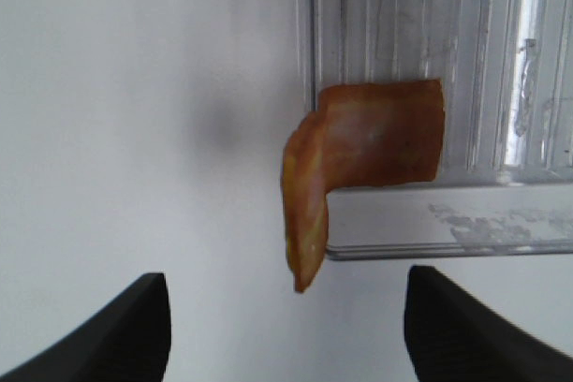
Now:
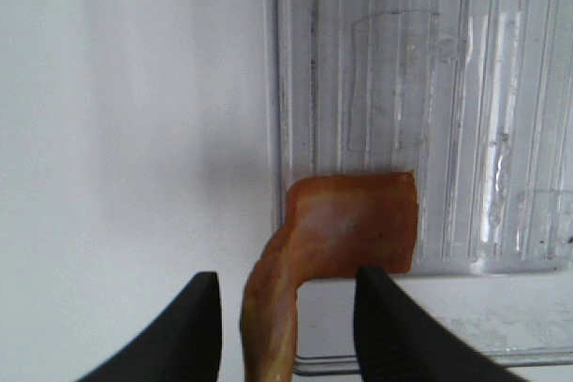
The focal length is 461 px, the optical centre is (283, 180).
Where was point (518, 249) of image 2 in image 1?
[542, 158]
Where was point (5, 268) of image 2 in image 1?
[52, 177]
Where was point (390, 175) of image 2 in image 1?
[418, 83]
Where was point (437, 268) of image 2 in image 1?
[462, 177]
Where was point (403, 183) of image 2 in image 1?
[429, 90]
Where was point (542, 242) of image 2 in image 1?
[567, 151]
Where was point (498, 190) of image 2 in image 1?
[524, 97]
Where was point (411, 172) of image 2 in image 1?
[438, 80]
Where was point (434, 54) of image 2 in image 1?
out of view
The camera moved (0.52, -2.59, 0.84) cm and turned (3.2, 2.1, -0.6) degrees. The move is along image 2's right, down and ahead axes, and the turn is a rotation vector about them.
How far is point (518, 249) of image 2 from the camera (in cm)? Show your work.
Match in image 1: (542, 158)
Lens distortion: small
Without the rotation = (542, 158) rotated by (-3.2, -2.1, 0.6) degrees = (520, 187)
Parallax in y = 187 − 249 = -62 px
Pixels from centre = 187 − 180 = 7 px
Depth = (focal length × move down − pixels from centre × move ahead) / parallax = (461 × (-2.59) − 7 × 0.84) / (-62) = (-1193.99 − 5.88) / (-62) = -1199.87 / (-62) = 19.4 cm
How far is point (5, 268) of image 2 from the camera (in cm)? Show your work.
Match in image 1: (52, 177)
Lens distortion: small
Without the rotation = (52, 177) rotated by (-3.2, -2.1, 0.6) degrees = (30, 200)
Parallax in y = 200 − 268 = -68 px
Pixels from centre = 200 − 180 = 20 px
Depth = (focal length × move down − pixels from centre × move ahead) / parallax = (461 × (-2.59) − 20 × 0.84) / (-68) = (-1193.99 − 16.8) / (-68) = -1210.79 / (-68) = 17.8 cm
